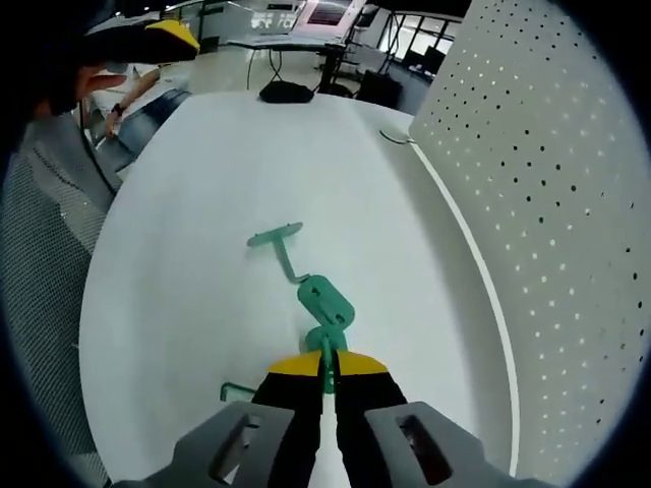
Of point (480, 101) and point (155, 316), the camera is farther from point (480, 101).
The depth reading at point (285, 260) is 6.5 inches.
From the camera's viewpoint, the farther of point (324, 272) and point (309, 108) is point (309, 108).
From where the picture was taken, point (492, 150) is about 6.9 inches away.
